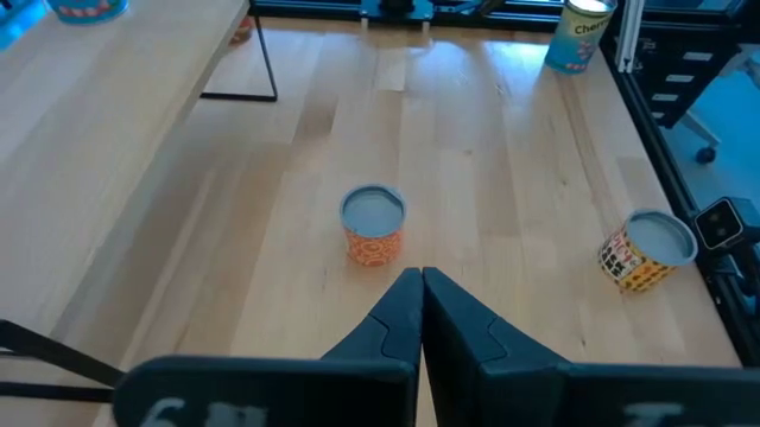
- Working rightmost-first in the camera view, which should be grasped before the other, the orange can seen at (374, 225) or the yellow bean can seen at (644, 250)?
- the yellow bean can
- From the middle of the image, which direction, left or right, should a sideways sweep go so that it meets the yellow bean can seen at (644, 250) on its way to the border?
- right
